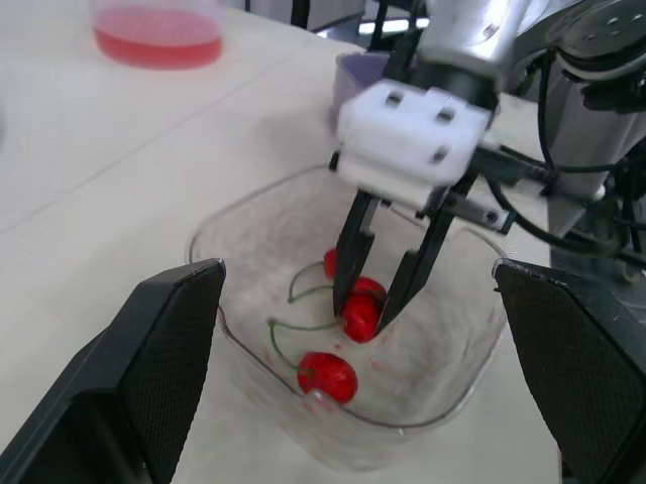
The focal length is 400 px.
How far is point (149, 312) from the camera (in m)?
0.067
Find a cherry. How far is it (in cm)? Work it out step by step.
Pixel: (324, 372)
Opposite edges: (299, 367), (357, 385)
Size in the image = √((357 − 299)² + (385 − 367)²) = 61 px
Physical size ≈ 3.3 cm
Depth = focal length × physical size / size in the image = 400 × 3.3 / 61 = 21.6 cm
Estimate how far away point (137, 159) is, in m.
0.356
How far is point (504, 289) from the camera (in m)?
0.096
